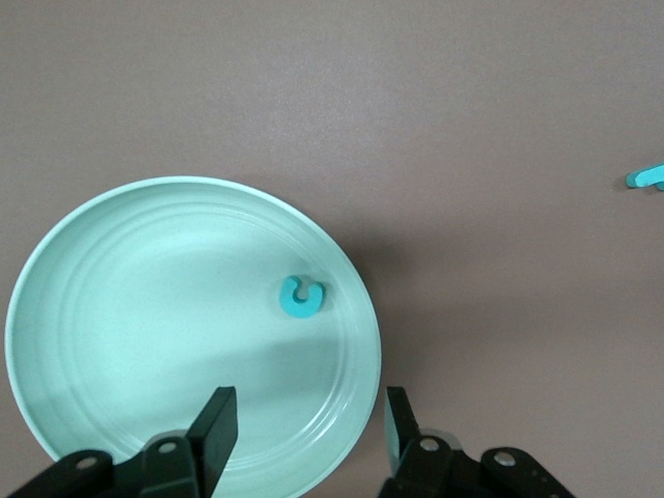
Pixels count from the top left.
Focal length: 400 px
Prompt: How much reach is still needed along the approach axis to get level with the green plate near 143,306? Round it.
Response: approx. 0.07 m

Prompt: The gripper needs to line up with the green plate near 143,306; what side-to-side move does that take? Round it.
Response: left 0.10 m

